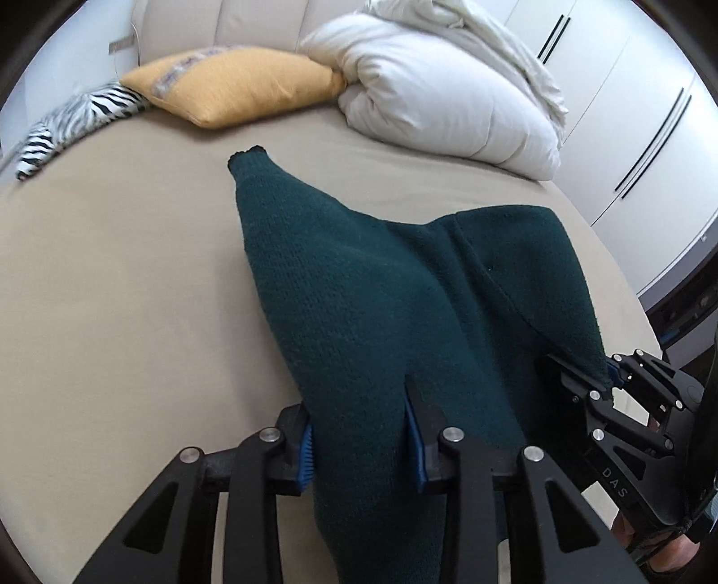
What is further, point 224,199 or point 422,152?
point 422,152

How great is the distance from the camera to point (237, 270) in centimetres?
22.4

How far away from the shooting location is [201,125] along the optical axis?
301 millimetres

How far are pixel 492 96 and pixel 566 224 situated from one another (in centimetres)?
44.6

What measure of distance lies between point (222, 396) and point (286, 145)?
1.237 feet

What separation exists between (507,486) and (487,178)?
0.624 meters

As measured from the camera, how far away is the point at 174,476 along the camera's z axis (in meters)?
0.053

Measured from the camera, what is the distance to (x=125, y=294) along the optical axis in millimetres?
175

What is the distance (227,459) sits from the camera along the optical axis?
0.066 m

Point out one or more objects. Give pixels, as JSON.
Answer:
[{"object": "bed", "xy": [112, 270]}]

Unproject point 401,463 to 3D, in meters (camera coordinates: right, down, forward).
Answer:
(0.016, 0.059, 0.096)

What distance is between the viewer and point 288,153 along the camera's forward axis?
354 millimetres

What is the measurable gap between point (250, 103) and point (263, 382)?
1.436 ft

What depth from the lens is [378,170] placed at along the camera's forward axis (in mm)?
393

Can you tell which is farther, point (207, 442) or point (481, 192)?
point (481, 192)

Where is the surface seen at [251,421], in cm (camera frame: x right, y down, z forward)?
(-7.2, 7.4, 16.5)

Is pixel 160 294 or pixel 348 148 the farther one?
pixel 348 148

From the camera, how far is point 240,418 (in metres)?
0.164
